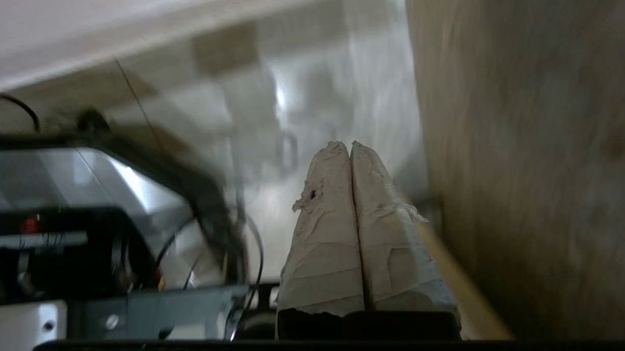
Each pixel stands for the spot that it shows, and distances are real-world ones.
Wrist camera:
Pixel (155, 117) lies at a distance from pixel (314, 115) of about 13.0in.
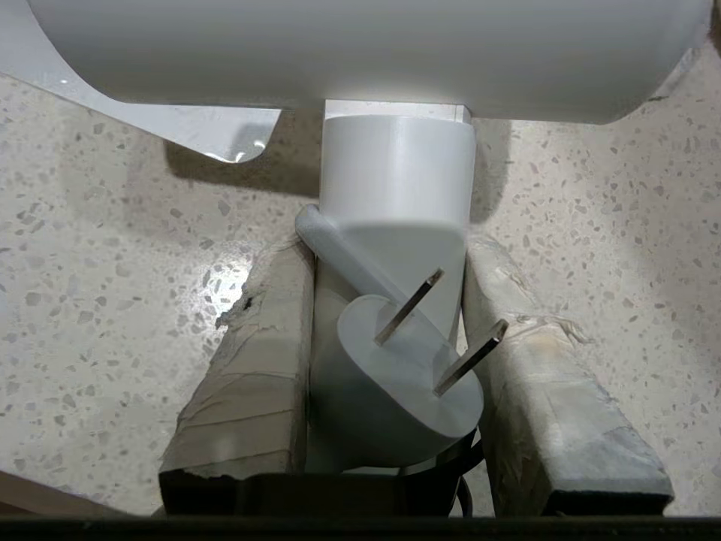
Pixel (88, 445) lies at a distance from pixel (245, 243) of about 3.8in.
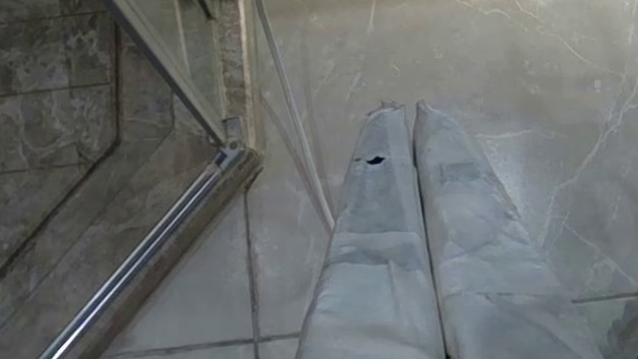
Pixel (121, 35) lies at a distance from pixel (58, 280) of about 9.7in.
